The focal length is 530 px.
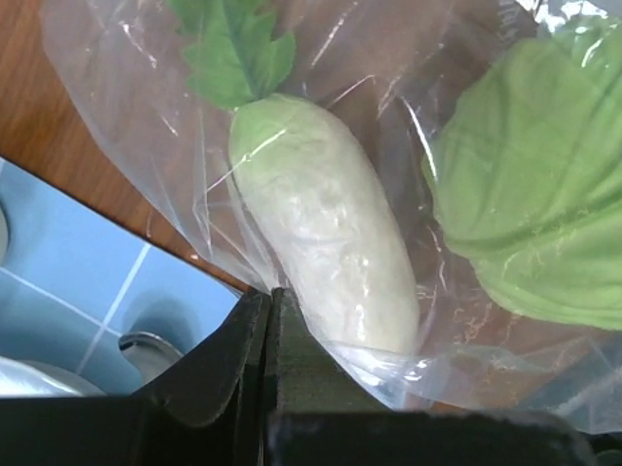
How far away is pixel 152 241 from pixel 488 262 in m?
0.172

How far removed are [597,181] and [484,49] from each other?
7.2 centimetres

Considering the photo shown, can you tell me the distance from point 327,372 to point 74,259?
23.0 cm

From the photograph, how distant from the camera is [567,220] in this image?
15.2 centimetres

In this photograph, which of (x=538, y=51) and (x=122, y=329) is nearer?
(x=538, y=51)

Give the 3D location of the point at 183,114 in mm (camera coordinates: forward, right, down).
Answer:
(226, -56, -52)

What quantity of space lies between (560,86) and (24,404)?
0.155 meters

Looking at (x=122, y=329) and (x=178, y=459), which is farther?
(x=122, y=329)

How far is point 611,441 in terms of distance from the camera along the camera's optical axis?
0.301 meters

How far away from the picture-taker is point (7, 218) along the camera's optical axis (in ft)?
0.889

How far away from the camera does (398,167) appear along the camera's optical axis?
216mm

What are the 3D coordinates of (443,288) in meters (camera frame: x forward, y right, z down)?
(0.250, 0.063, 0.026)

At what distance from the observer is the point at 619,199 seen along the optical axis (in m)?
0.146

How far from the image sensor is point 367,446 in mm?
34

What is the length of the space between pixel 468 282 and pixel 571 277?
0.298 ft

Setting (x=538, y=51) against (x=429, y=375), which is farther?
(x=429, y=375)

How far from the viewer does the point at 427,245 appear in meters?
0.236

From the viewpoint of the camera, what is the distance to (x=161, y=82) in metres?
0.222

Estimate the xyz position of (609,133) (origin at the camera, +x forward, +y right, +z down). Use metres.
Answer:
(0.143, 0.082, -0.027)

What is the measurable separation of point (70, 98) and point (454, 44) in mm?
169

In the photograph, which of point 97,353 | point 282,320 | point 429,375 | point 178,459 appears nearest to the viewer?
point 178,459

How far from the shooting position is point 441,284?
24.8cm

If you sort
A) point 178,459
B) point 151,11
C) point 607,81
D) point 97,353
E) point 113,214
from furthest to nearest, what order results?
1. point 97,353
2. point 113,214
3. point 151,11
4. point 607,81
5. point 178,459
